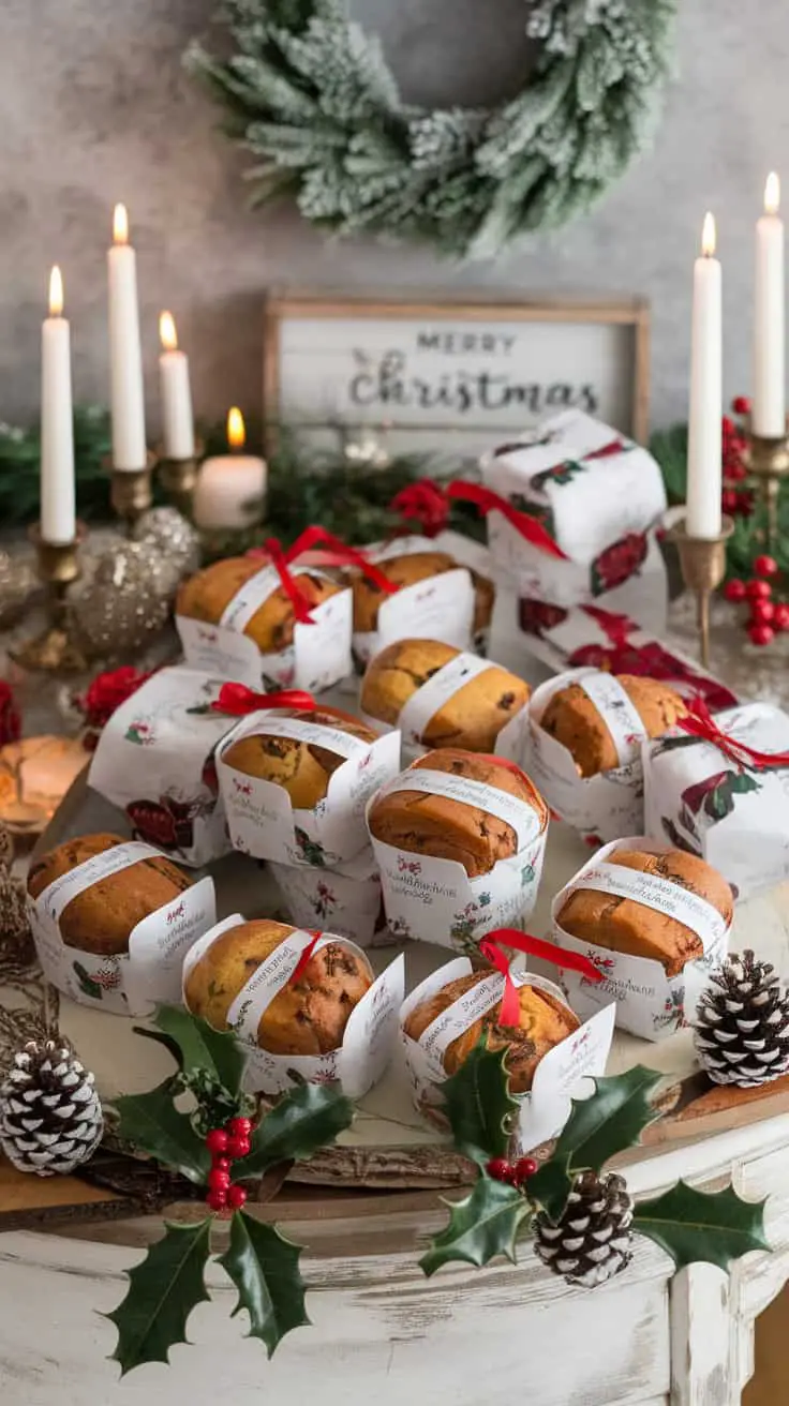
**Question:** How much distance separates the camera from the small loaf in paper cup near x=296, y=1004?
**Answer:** 1.313 meters

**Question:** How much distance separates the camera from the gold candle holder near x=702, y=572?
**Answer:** 1.627 meters

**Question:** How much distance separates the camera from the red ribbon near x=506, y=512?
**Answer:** 1.665 meters

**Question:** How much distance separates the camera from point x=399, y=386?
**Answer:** 1.895 meters

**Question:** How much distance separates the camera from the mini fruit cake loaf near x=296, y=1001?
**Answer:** 1.314 meters

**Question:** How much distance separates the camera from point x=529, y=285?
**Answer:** 1.895 meters

